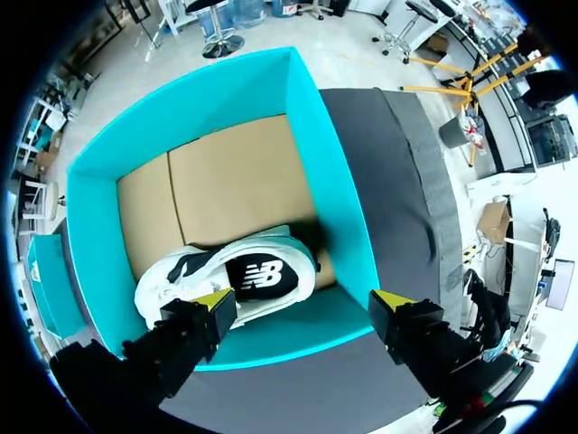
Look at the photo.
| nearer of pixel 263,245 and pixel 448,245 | pixel 263,245 |
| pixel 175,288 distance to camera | 16.5 cm |
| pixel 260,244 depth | 18.0 cm |
